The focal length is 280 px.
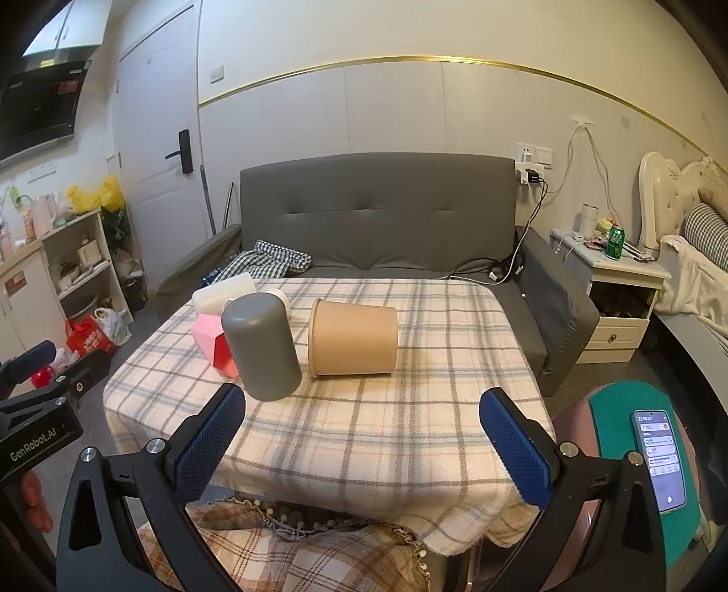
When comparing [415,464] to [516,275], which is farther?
[516,275]

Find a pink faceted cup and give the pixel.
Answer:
(212,341)

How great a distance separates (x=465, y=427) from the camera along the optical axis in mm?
238

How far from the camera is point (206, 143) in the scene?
115.0cm

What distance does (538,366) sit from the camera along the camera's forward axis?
0.639 metres

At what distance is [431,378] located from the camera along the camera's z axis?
0.996 ft

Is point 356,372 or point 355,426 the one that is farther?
point 356,372

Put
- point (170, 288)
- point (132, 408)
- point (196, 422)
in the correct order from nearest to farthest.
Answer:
point (196, 422), point (132, 408), point (170, 288)

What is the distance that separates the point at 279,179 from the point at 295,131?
0.240 metres

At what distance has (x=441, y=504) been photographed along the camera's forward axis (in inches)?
7.45

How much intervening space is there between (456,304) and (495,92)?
0.991 m

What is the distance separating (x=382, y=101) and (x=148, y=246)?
5.855 ft

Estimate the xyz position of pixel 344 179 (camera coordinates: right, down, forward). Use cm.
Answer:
(-7.7, -45.3, 103.3)

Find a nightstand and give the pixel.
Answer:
(614, 290)

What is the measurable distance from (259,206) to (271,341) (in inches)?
41.48

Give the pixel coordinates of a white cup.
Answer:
(224, 293)

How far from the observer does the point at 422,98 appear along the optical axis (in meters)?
0.909

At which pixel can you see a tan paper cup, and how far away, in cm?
(352, 336), 27.5 cm

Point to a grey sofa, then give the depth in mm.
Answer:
(382,217), 1050 mm

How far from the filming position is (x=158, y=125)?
1.117 meters

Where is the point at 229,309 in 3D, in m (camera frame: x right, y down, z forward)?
(-0.137, 0.013, 0.263)

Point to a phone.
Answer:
(658, 460)

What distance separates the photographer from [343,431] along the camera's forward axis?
24.6 cm
